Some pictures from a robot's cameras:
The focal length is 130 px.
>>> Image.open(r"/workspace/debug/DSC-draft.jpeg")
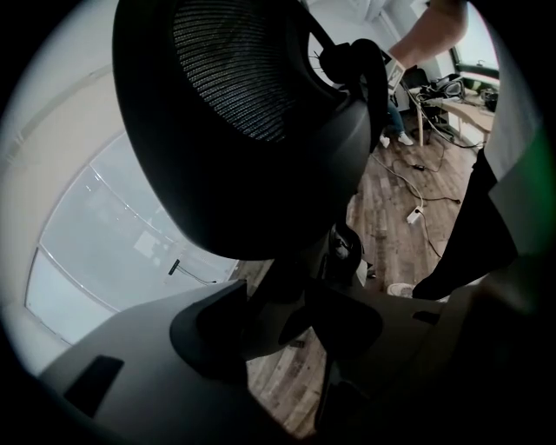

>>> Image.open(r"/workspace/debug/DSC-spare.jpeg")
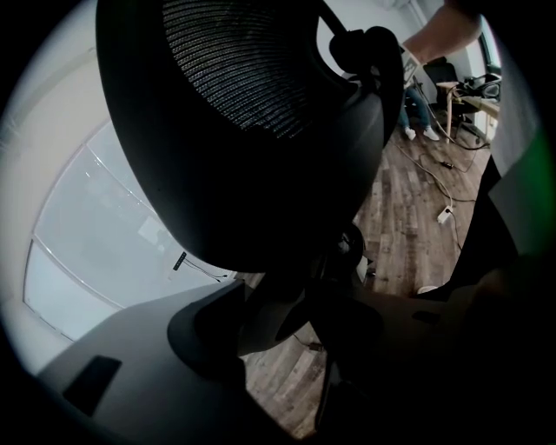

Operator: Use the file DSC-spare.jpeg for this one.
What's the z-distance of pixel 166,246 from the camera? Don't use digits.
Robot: four feet
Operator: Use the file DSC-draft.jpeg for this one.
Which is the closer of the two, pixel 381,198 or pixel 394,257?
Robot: pixel 394,257
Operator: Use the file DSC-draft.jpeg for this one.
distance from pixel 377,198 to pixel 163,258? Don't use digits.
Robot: eight feet
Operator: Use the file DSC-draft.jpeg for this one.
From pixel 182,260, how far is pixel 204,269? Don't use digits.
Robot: one foot
